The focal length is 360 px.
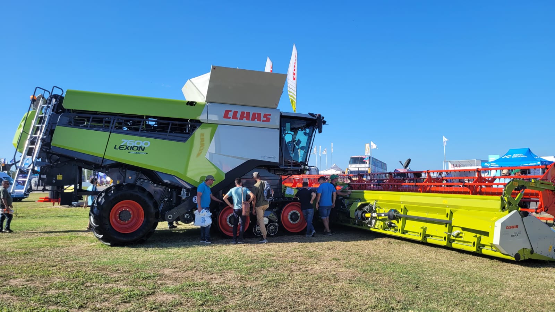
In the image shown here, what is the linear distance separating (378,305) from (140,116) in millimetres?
6541

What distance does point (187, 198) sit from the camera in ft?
26.9

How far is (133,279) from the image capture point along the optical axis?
15.4 feet

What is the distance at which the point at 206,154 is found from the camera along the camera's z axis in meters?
8.28

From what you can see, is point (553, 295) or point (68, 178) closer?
point (553, 295)

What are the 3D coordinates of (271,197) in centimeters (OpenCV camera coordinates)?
(-14, 98, 847)

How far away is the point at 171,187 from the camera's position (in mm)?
8203

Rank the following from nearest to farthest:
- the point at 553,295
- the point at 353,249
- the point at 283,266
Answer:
the point at 553,295
the point at 283,266
the point at 353,249

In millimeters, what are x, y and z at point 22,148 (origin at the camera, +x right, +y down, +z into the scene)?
(-5701, -166, 7965)

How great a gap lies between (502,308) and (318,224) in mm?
6708

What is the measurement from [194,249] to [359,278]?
341 cm

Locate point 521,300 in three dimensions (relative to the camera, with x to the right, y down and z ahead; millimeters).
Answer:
(2808, 1664, 4102)

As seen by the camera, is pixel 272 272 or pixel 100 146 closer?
pixel 272 272

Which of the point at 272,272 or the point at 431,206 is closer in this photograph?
the point at 272,272

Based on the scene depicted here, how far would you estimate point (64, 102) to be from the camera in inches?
299

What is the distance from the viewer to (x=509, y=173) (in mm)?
8438

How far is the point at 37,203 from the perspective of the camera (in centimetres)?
1953

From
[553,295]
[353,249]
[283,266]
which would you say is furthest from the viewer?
[353,249]

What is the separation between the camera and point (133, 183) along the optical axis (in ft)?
25.2

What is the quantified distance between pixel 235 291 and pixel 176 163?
4.43 meters

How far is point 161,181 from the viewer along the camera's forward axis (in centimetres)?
801

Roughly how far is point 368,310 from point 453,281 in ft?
5.90

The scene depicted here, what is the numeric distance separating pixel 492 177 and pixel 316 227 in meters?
4.78
